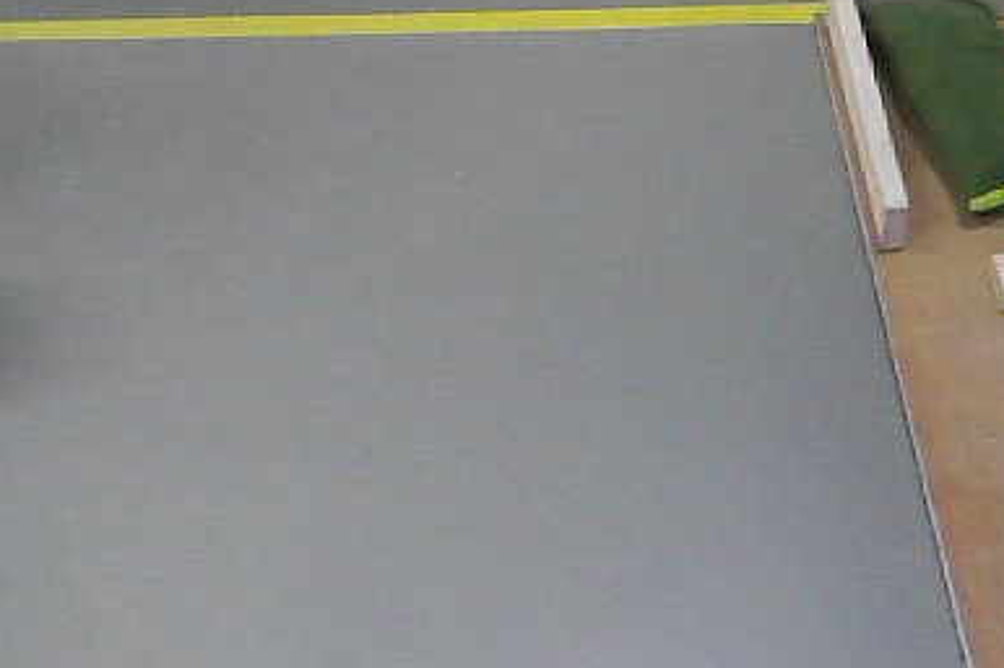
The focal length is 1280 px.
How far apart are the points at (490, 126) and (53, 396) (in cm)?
73.0
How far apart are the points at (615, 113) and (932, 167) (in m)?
0.49
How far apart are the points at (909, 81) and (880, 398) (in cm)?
56.6
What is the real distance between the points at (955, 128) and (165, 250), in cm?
114.8
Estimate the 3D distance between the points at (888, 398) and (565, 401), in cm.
40.7
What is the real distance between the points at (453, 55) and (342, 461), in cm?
79.1
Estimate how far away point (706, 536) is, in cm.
149.2
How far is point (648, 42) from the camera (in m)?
2.07
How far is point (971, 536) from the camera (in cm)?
146.9
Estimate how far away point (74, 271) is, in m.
1.80
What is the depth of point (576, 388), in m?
1.64
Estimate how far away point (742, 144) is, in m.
1.93
